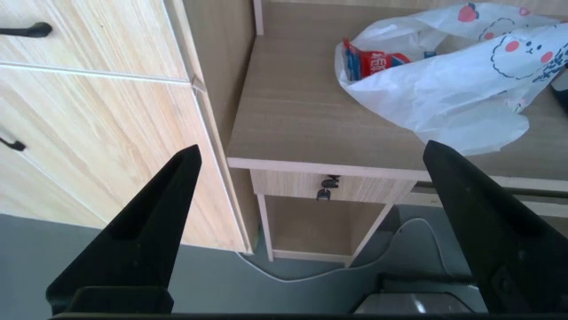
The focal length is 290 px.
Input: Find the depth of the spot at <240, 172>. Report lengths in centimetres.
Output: About 67.6 centimetres from the camera.
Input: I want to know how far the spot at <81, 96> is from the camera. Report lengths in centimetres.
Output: Roughly 44.7 centimetres from the viewpoint.
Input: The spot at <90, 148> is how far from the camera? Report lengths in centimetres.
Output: Roughly 57.2 centimetres from the viewpoint.
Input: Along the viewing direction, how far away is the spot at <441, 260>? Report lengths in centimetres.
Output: Looks like 107.2 centimetres.
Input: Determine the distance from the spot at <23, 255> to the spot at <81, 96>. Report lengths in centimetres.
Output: Roughly 99.6 centimetres.
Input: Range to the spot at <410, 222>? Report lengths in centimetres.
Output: It's 115.2 centimetres away.
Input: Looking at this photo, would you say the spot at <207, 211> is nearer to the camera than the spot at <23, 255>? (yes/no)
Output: yes
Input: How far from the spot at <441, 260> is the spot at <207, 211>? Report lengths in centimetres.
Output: Estimated: 86.9 centimetres.
